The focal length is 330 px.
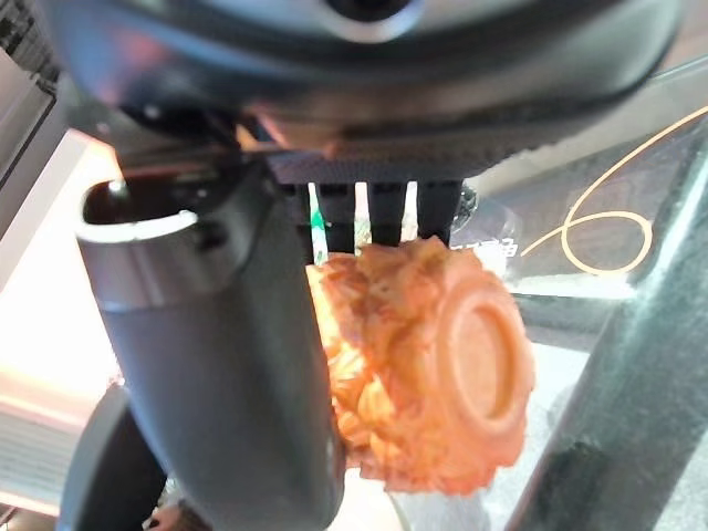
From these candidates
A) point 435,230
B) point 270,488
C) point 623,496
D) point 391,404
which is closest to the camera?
point 270,488

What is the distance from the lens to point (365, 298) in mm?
103

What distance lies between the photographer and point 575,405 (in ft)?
0.72

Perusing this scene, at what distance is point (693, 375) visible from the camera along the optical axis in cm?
17.4

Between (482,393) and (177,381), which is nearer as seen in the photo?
(177,381)

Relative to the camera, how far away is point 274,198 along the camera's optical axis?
0.172 ft

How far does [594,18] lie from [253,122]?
0.149 ft

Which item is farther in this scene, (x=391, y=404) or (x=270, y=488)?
(x=391, y=404)

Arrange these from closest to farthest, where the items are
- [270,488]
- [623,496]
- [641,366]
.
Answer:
[270,488]
[623,496]
[641,366]

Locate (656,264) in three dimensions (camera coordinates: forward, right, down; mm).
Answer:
(220, 201, -8)

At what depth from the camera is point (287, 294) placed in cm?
5.5

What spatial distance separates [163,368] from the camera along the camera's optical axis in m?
0.05

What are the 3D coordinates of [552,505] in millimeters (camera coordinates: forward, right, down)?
(200, 120, 136)

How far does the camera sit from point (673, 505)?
159 mm

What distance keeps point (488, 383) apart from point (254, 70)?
0.324ft

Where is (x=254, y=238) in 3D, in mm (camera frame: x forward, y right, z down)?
(48, -14, -6)

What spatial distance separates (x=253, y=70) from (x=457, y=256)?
84 mm

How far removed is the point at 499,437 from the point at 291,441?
7.0 centimetres

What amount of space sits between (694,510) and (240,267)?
232 millimetres

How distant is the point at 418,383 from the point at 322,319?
3.5 cm

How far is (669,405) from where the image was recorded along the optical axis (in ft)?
0.58

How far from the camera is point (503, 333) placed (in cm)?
10.6

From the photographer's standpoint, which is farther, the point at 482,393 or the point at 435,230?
the point at 435,230
